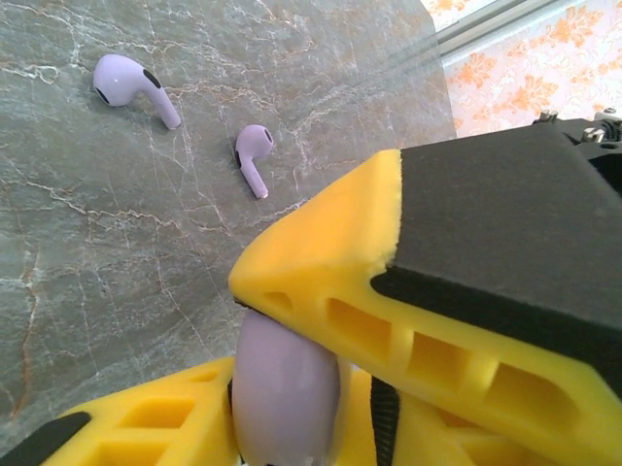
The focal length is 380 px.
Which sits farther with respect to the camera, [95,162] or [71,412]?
[95,162]

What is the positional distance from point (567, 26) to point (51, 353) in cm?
64.9

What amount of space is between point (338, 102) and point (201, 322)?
18.5 centimetres

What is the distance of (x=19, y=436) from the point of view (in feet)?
0.31

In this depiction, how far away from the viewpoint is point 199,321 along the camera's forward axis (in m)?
0.14

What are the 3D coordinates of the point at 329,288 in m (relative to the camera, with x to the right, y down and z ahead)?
(0.003, 0.008, 0.055)

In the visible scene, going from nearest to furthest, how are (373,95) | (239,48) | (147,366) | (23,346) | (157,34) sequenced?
(23,346) → (147,366) → (157,34) → (239,48) → (373,95)

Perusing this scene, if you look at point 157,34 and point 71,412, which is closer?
point 71,412

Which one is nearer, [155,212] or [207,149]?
[155,212]

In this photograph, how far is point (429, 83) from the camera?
460 mm

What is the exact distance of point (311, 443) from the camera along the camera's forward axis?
0.218ft

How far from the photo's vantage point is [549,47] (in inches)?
20.05

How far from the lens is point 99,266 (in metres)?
0.12

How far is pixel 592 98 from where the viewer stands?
0.48 metres

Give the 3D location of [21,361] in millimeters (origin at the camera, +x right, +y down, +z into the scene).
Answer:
(-73, 33, 98)

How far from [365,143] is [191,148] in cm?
16.2

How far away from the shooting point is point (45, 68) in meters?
0.12

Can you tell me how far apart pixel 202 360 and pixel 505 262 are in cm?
12.1

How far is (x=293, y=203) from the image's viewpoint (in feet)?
0.66

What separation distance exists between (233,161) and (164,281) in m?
0.07

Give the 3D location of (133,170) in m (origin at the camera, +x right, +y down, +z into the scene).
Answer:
(-0.061, -0.022, 0.133)

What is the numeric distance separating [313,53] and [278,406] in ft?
0.78

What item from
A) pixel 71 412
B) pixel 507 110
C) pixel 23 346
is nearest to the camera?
pixel 71 412
